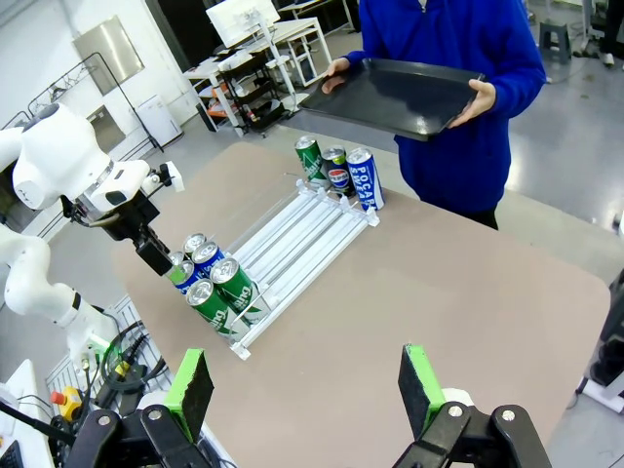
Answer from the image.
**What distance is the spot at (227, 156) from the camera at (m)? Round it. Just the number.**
1.15

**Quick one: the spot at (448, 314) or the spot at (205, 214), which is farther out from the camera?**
spot at (205, 214)

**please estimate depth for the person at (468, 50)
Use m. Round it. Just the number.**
0.60

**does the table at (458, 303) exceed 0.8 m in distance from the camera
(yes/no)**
No

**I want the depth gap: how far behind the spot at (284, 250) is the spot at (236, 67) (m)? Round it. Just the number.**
2.03

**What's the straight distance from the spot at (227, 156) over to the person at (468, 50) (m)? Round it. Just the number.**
0.83

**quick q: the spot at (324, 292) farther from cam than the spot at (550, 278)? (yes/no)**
Yes

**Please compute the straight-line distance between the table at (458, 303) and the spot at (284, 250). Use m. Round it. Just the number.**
0.37

